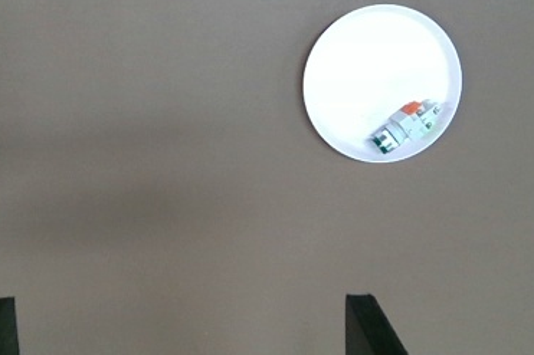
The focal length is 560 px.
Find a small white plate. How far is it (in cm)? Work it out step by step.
Location: (385, 58)
Opposite edges: (304, 83), (461, 83)
Apparent size = 461 - 304 = 157 px
Real size: about 18.3 cm
Depth = focal length * real size / apparent size = 560 * 18.3 / 157 = 65.3 cm
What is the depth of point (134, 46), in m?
0.66
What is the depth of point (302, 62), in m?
0.66
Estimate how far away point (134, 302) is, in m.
0.70
